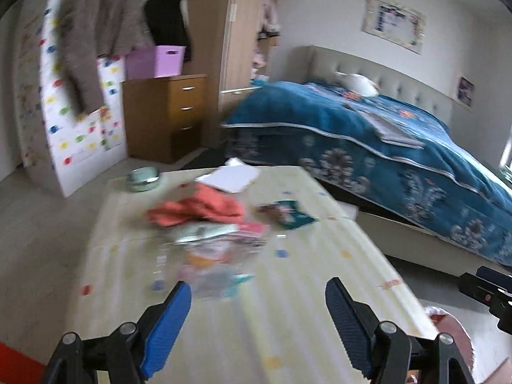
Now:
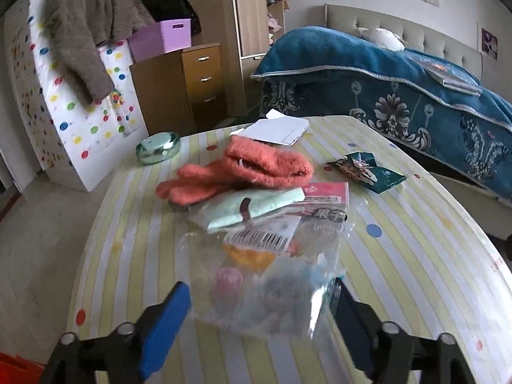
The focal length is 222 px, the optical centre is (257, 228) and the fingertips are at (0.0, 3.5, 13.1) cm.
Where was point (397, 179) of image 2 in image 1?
[309, 221]
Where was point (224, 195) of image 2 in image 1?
[189, 223]
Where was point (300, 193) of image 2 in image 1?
[234, 227]
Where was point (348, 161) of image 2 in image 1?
[276, 206]
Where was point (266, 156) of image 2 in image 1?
[217, 202]
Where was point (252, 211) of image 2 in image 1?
[204, 234]
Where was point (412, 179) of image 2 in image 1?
[325, 221]
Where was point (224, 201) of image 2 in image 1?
[189, 227]
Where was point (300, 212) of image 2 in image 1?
[231, 238]
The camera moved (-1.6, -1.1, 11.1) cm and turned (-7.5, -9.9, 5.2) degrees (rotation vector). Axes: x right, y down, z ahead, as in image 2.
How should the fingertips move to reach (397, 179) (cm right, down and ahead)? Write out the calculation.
Match in image 1: (309, 221)
Lens distortion: too large to triangulate
Estimated depth ~ 19.1 cm
Right of the camera ~ 14.3 cm
Down from the camera ~ -5.1 cm
Offset = (right, down, depth) - fingertips = (14.3, -5.1, 19.1) - (0.0, 3.5, 13.1) = (14.3, -8.6, 6.0) cm
Between the fingers? no
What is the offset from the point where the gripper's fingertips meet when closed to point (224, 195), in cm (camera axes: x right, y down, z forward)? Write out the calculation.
Match in image 1: (189, 223)
Lens distortion: small
Corrected for the turn = (189, 223) rotated by (7.5, 9.9, -5.2) degrees = (227, 199)
Parallax in y = 199 - 195 = 4 px, too small to triangulate
Estimated depth ~ 16.9 cm
Right of the camera = (x - centre x) * depth / focal length = (224 - 257) * 16.9 / 222 = -2.5 cm
Down from the camera = (y - centre y) * depth / focal length = (195 - 228) * 16.9 / 222 = -2.5 cm
Offset = (right, down, depth) - fingertips = (-2.5, -2.5, 16.9) - (0.0, 3.5, 13.1) = (-2.5, -6.0, 3.8) cm
Between the fingers? no
